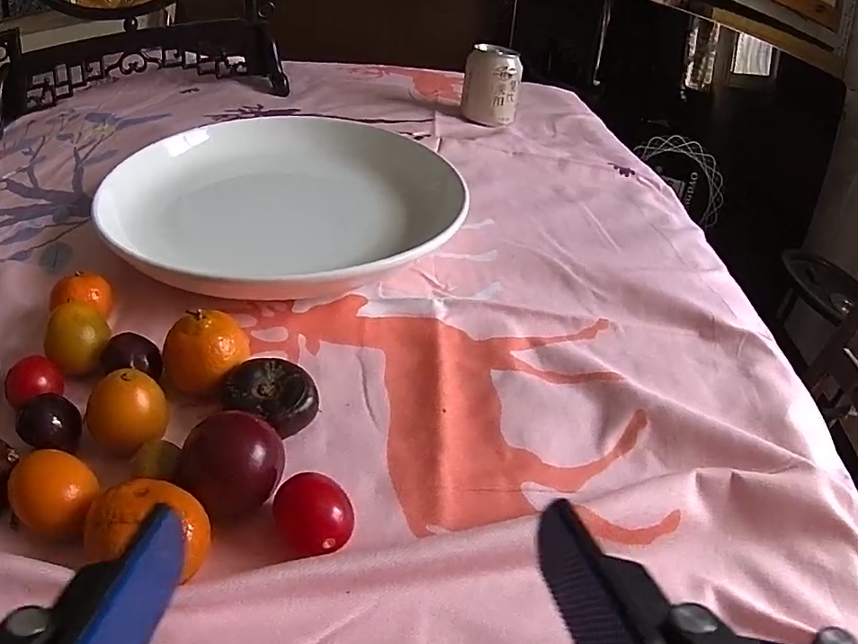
Starting at the middle of the photo, does the path to the dark fruit located at x=277, y=390 head away from or towards the right border?
=> away from
Would a block dropped immediately to the image-left of the drink can located at x=492, y=70 crowd the space between the drink can located at x=492, y=70 and the dark fruit located at x=277, y=390?
=> yes
In a camera frame with z pointing forward, is the z-offset from the drink can located at x=492, y=70 to the dark fruit located at x=277, y=390 negative or positive?
=> negative
Where, left or right, would the plate located at x=257, y=208 be in a left-right mirrored copy of the picture?
=> right
Reading the scene left to right like a line of text, which comes first, the red cherry tomato located at x=312, y=505 or the drink can located at x=492, y=70?
=> the red cherry tomato
